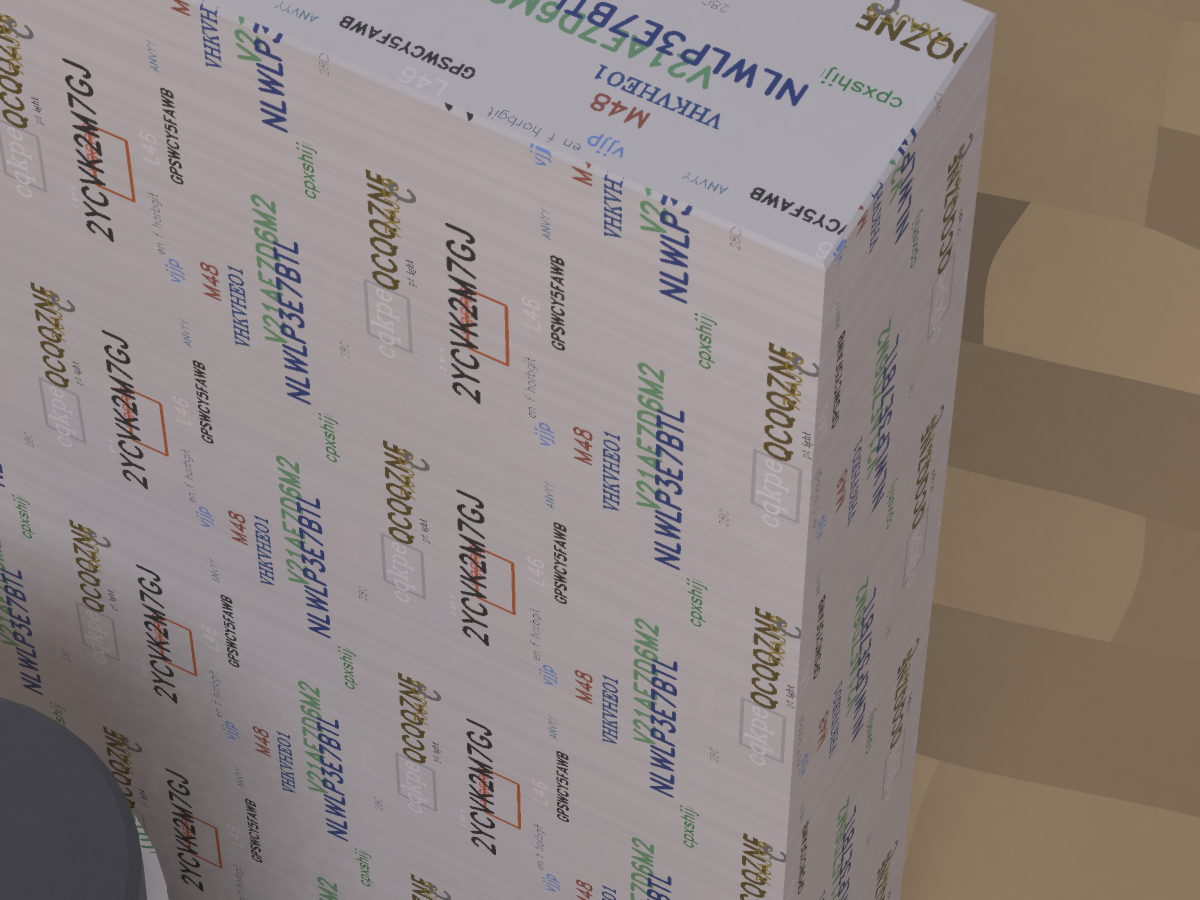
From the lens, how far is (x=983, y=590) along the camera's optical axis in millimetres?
926

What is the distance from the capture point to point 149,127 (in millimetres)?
674

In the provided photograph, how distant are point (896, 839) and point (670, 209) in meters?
0.228

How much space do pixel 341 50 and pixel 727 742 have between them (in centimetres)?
14.7

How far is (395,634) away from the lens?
75.1cm

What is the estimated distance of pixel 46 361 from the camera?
742mm

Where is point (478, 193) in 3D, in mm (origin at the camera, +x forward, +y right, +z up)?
(643, -18, 37)

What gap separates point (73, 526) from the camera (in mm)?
781

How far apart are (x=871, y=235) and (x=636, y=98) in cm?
3.9

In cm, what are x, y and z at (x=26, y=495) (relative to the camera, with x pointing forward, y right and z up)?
(78.1, -10.1, -0.8)

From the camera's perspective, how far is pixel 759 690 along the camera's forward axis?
70.5 centimetres

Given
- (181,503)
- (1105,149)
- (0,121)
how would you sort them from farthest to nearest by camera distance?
(1105,149), (181,503), (0,121)

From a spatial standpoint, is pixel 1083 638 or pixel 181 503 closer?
pixel 181 503

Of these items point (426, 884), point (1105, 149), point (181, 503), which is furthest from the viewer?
point (1105, 149)

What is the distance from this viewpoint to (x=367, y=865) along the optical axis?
821 mm

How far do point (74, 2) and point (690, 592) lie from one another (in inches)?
5.24

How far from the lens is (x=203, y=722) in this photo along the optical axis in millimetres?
811

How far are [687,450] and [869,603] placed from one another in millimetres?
69

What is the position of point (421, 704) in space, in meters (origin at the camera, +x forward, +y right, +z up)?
(0.765, -0.031, -0.044)

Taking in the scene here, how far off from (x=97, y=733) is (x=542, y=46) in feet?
0.801

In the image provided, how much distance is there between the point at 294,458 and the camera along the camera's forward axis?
725 mm

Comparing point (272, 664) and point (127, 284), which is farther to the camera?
point (272, 664)

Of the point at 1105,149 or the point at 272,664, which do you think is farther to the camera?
the point at 1105,149
